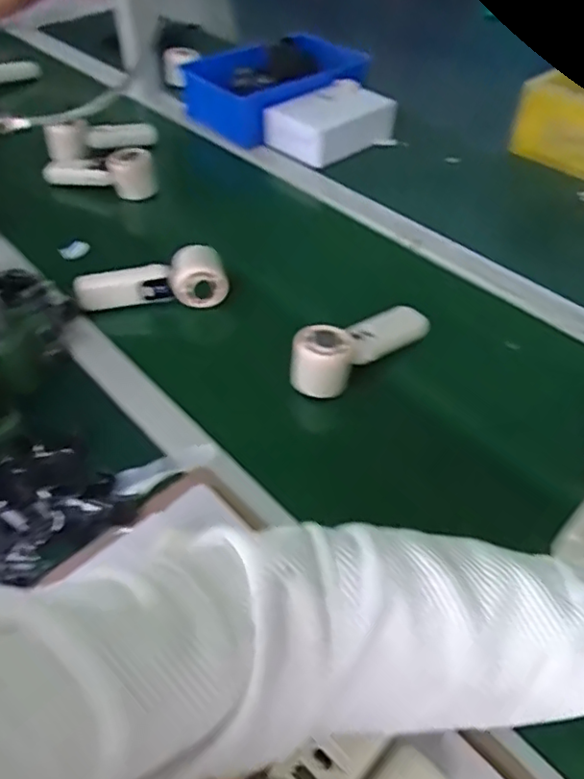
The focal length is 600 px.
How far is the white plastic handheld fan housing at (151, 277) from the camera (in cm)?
71.1
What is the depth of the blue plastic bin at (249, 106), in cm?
109.2
